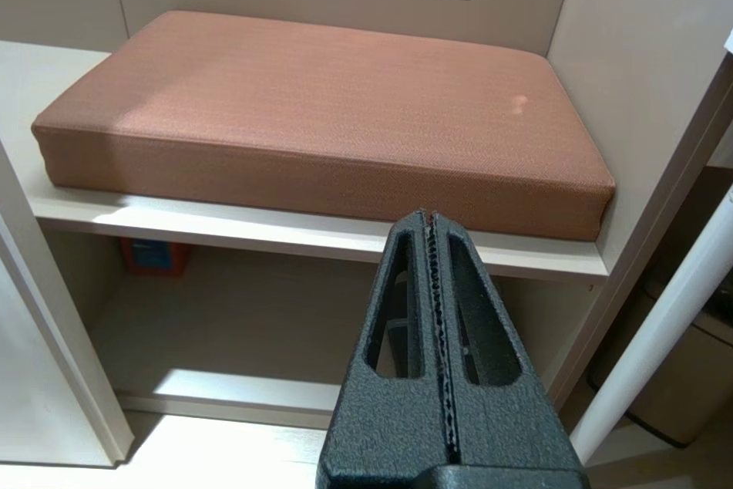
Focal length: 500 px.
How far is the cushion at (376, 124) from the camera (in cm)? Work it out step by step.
Real size ≈ 66.3 cm
Edge pixels: (63, 92), (596, 148)
Size in the image = √((596 − 63)² + (148 − 92)²) = 536 px
Distance from the camera = focal length × real size ÷ size in the image = 500 × 66.3 ÷ 536 = 61.8 cm
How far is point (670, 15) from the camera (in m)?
0.50
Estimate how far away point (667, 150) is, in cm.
48.7
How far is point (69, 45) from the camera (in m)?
0.92
